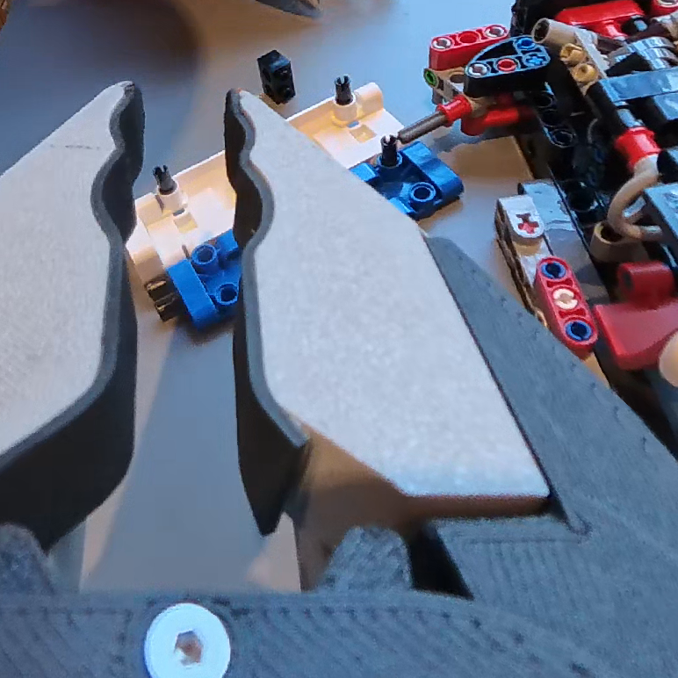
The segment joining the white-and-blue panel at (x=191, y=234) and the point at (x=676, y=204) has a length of 12.9 cm.
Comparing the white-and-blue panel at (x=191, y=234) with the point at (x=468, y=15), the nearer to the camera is the white-and-blue panel at (x=191, y=234).
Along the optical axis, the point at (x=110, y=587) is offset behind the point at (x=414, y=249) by 7.8 cm.
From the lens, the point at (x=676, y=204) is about 13.1 cm away.
